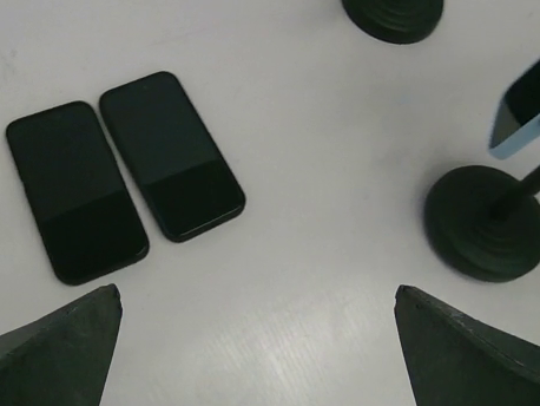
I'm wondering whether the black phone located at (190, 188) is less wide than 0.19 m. Yes.
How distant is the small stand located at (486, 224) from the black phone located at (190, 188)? ~0.26 m.
